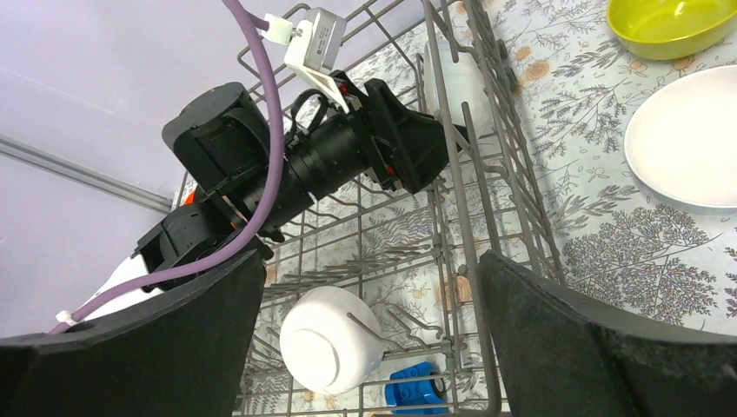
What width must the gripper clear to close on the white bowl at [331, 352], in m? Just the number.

0.098

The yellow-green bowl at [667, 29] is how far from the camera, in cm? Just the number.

37.9

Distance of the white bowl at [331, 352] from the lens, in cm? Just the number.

35.0

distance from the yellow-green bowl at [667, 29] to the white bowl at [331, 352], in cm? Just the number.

46.5

